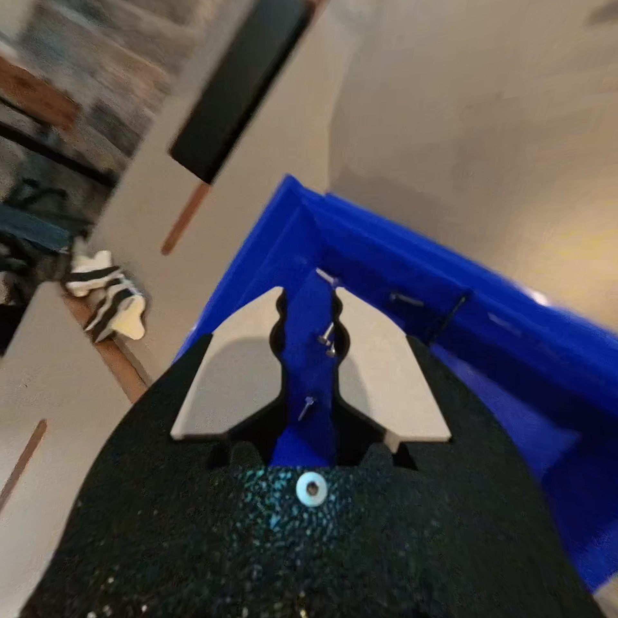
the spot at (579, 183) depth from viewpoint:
0.206 meters
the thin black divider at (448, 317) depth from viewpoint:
0.161 meters
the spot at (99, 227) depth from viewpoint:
0.430 meters
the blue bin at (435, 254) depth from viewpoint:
0.148 meters
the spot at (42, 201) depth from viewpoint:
1.757 meters
